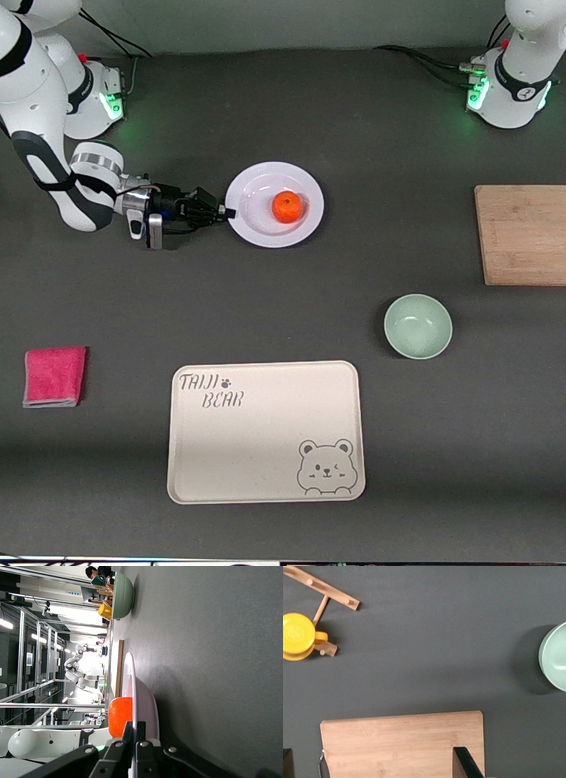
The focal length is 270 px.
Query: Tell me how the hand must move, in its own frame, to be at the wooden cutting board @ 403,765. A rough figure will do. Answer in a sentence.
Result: The fingertips will meet the wooden cutting board @ 403,765 after a gripper-frame move of 4cm right, 19cm down and 39cm forward.
